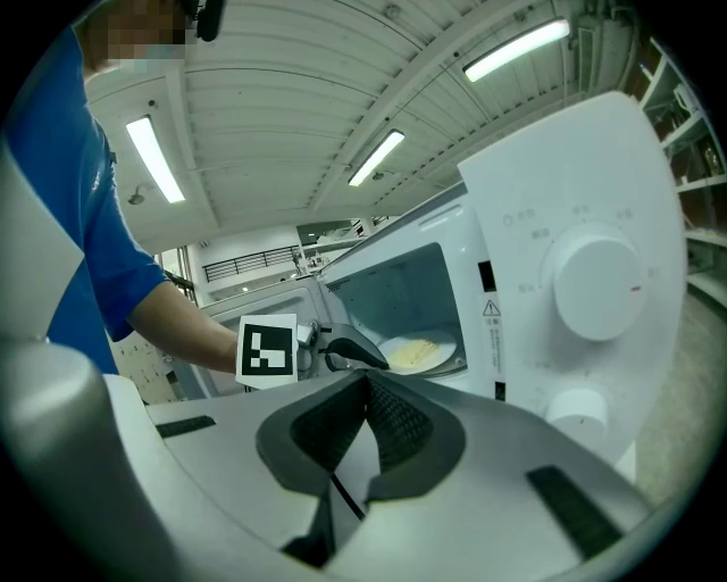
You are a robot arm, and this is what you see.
Camera-wise, the plate or point (379,292), which is closer?
The plate is closest.

